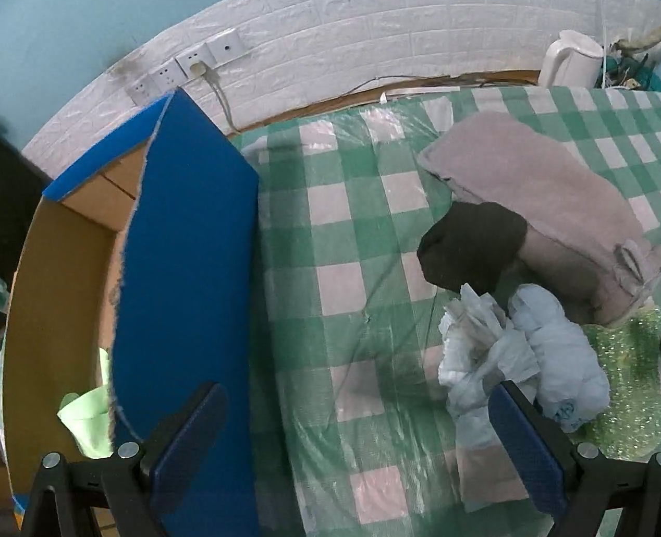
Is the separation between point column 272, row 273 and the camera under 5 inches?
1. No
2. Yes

1. No

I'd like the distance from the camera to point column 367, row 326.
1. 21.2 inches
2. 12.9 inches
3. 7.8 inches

3. 7.8 inches

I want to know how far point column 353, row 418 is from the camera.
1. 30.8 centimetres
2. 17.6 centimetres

2. 17.6 centimetres

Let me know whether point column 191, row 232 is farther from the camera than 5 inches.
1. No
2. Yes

2. Yes

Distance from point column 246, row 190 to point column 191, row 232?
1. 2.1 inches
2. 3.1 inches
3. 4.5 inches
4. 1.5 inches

2. 3.1 inches

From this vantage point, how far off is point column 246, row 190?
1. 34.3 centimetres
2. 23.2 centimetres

2. 23.2 centimetres

